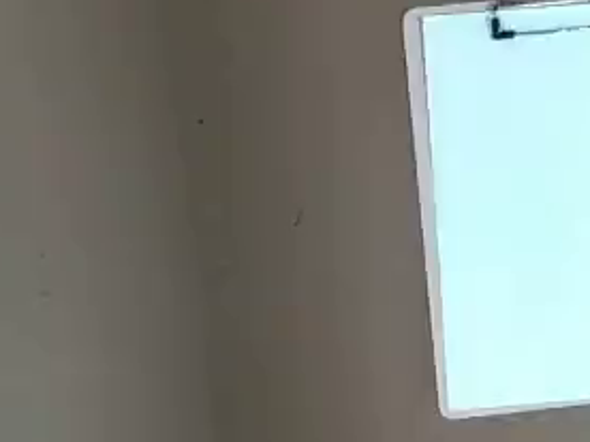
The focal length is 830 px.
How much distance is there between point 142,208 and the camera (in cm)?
61.8

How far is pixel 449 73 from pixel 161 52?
0.209 m

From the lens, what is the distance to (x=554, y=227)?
1.982 feet

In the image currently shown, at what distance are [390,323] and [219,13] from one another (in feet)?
0.851

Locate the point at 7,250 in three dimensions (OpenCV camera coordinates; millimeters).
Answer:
(-212, 22, 624)

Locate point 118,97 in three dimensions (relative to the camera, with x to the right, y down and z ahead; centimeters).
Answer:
(-12.7, -9.0, 61.1)

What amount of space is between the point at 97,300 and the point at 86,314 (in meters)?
0.014

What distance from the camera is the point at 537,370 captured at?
616 millimetres

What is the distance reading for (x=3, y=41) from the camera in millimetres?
611

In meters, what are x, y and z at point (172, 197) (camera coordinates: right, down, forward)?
(-0.090, -0.017, 0.616)

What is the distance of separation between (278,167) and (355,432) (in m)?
0.209

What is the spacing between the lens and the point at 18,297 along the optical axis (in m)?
0.627

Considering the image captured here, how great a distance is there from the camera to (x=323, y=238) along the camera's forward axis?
0.614 m

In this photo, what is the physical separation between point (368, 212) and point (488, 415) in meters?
0.181

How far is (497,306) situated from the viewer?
61.2 cm

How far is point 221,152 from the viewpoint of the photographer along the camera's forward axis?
61.2cm

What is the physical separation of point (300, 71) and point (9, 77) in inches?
8.29

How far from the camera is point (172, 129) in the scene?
2.008 ft
